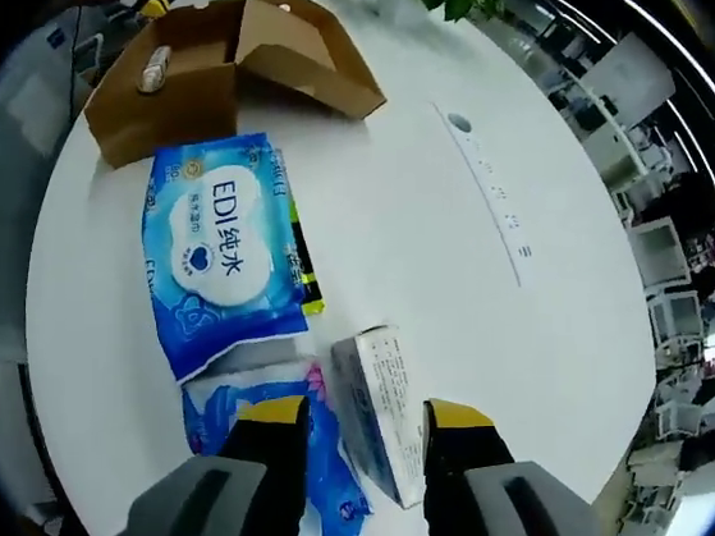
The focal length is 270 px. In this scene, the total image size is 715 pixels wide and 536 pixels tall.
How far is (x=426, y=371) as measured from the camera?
0.211 m

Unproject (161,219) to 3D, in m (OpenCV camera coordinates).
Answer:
(-0.150, -0.038, 0.165)

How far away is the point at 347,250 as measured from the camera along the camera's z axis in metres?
0.229

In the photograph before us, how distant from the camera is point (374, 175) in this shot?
26.3 cm

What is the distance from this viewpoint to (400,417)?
0.135 meters

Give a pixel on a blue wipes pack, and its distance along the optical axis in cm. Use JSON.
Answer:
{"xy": [221, 252], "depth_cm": 16.7}

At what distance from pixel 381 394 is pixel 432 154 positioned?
27.7 centimetres

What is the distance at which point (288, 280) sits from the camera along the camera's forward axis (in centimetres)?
17.3

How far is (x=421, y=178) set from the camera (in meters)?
0.280

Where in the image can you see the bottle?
(154,69)

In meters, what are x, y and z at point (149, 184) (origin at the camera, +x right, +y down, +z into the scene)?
(-0.166, -0.067, 0.162)

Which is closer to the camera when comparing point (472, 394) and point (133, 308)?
point (133, 308)

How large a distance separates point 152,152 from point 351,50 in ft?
0.920

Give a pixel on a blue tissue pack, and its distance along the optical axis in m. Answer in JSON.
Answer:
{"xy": [328, 488], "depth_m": 0.113}

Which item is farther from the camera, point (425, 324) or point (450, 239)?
point (450, 239)

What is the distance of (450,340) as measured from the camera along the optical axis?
0.226 metres

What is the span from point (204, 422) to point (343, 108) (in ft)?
0.955

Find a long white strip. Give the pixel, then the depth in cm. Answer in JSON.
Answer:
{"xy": [486, 188], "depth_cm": 30.9}

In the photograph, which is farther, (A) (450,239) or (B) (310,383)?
(A) (450,239)

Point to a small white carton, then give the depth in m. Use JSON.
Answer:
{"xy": [380, 421], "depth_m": 0.131}

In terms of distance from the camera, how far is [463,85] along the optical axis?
0.410 metres

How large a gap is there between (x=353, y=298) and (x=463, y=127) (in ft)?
1.034
